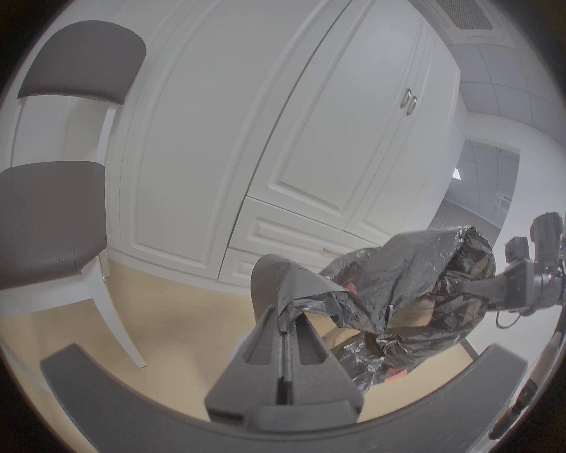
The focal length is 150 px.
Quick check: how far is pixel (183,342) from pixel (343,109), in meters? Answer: 0.883 m
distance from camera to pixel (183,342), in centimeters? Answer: 35.8 cm
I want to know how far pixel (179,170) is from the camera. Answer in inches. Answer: 14.2 in
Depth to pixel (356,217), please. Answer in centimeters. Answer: 57.3 cm
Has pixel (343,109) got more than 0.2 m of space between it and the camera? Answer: yes
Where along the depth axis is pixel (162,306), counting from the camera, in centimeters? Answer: 42.4 cm
